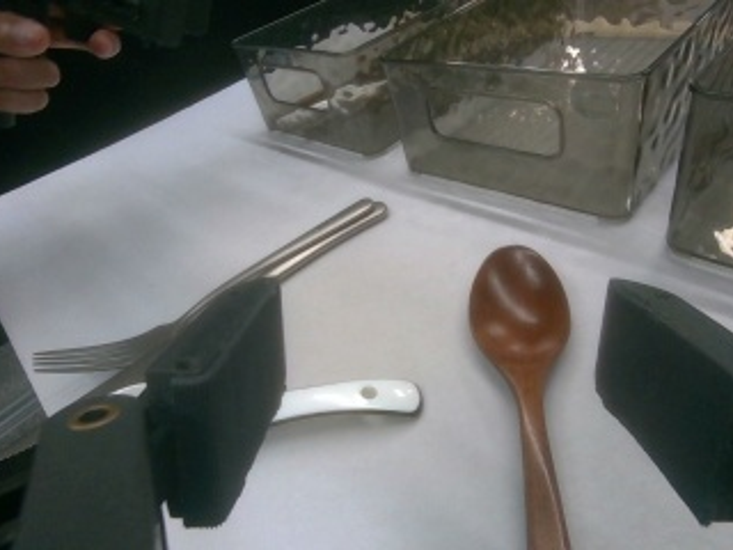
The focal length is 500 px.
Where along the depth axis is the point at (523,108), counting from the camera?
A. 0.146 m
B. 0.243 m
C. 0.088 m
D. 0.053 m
B.
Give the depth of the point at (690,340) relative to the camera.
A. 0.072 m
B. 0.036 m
A.
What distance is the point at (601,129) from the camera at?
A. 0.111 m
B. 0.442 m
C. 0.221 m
C.
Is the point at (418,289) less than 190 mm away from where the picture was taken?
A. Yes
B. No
B.
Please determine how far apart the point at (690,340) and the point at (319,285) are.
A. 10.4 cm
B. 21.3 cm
B.
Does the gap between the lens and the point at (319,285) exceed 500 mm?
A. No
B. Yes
A.
